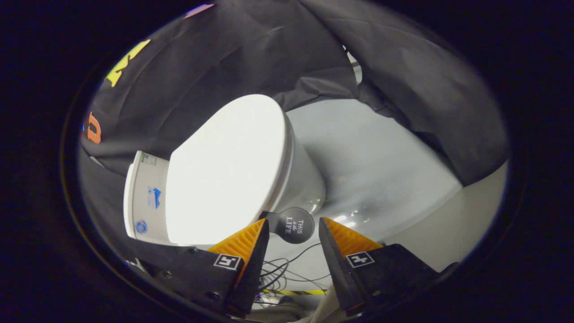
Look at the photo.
Query: Give the 3D distance separating the spot at pixel column 389, row 133 and the spot at pixel column 321, row 72.
Result: approximately 51.6 cm
Query: Give the depth of the spot at pixel column 389, row 133 relative to the camera.
Result: approximately 47.4 cm
Query: the depth at the spot at pixel column 189, row 135?
Result: approximately 88.2 cm
Query: The spot at pixel column 321, row 72 or the spot at pixel column 195, row 120: which one is nearer the camera?
Result: the spot at pixel column 321, row 72
